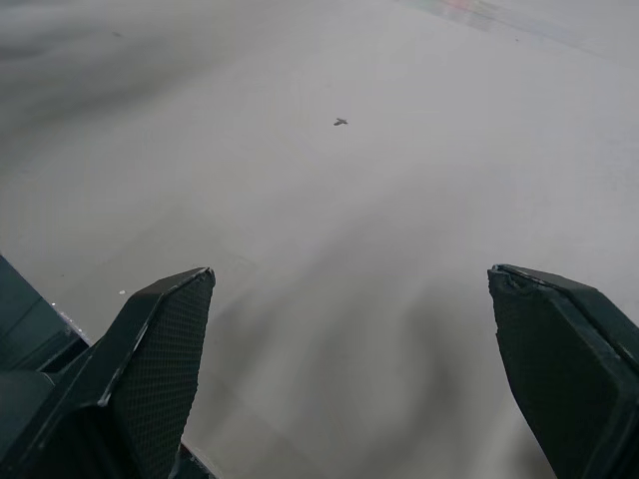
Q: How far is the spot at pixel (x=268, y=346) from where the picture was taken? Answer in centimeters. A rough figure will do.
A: About 15 cm
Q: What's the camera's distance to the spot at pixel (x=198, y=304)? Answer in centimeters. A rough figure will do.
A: About 9 cm
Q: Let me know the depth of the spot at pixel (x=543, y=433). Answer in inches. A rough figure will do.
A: About 3 in
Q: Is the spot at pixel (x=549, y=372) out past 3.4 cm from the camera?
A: Yes
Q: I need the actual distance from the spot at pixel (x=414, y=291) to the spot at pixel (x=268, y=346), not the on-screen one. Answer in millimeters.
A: About 62 mm
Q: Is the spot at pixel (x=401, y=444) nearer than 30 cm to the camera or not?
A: Yes
